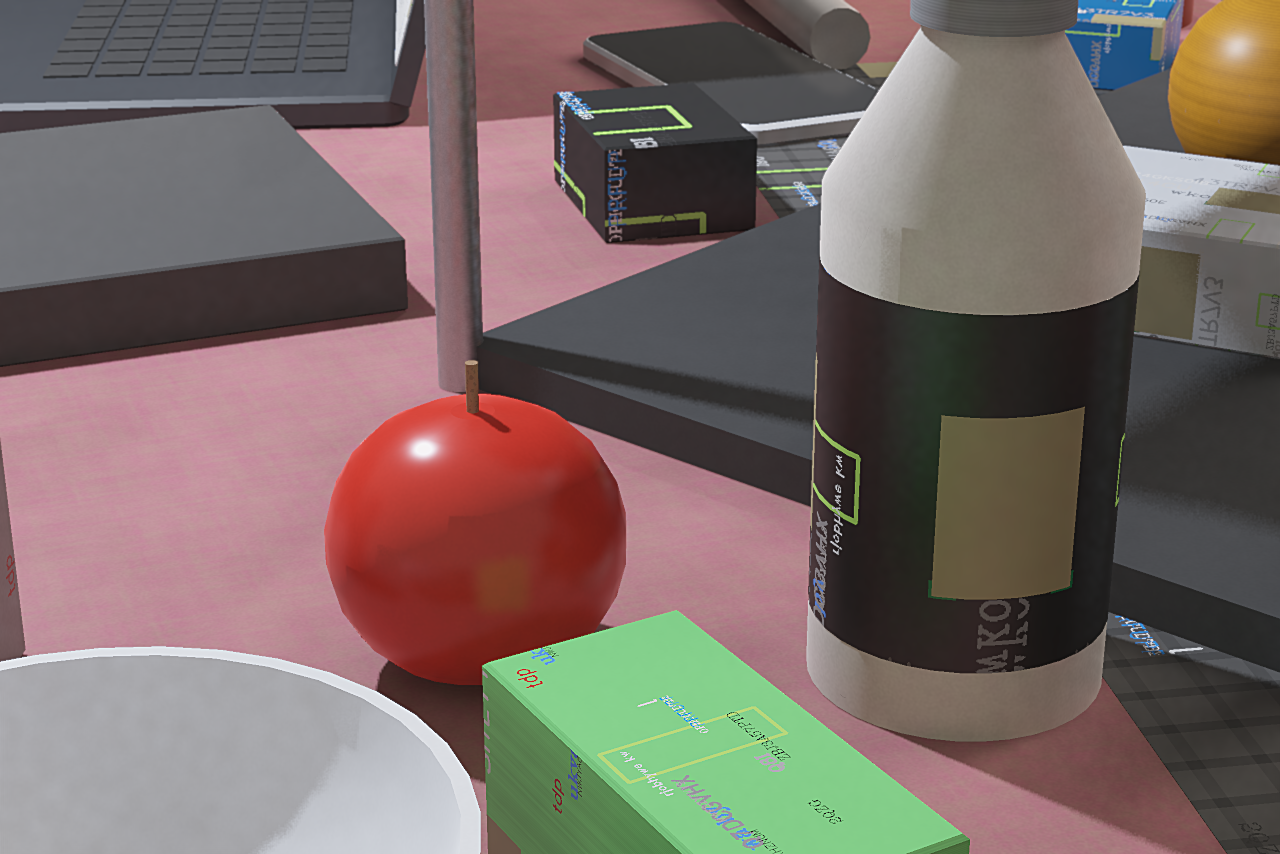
**From the camera, how far is the box at pixel (654, 162)?
(A) 36cm
(B) 71cm**
(B)

**From the camera, how far is the bottle at pixel (972, 382)?
(A) 60cm
(B) 41cm**
(B)

**From the camera, how far is the phone at pixel (740, 78)?
(A) 52cm
(B) 86cm**
(B)

**From the camera, how far is the point at (1107, 521)?
(A) 21cm
(B) 44cm
(C) 91cm**
(B)

**From the camera, how far is the point at (974, 720)?
(A) 70cm
(B) 44cm**
(B)

**From the camera, how far is the point at (159, 707)?
(A) 68cm
(B) 118cm
(C) 39cm**
(C)

